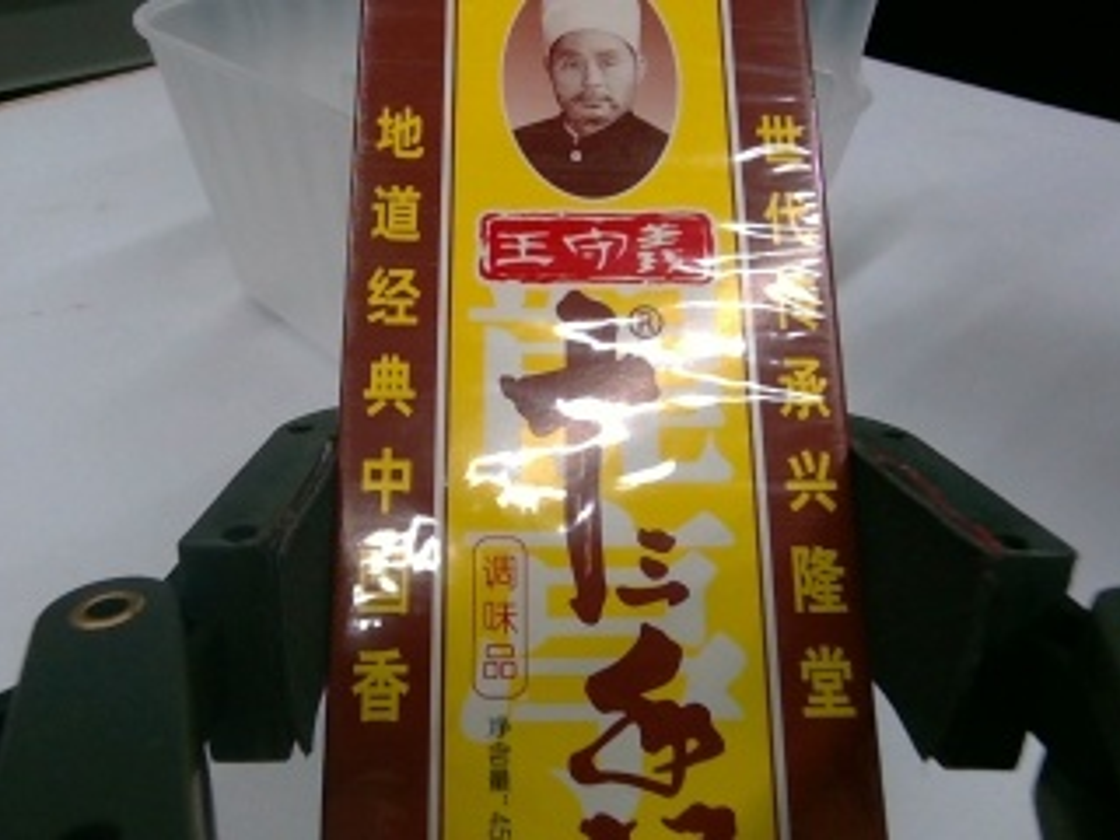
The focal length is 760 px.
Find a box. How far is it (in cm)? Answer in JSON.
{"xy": [600, 684], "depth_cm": 7.2}
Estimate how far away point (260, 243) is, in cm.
22.6
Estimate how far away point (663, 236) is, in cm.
8.2
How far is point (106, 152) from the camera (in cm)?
34.4
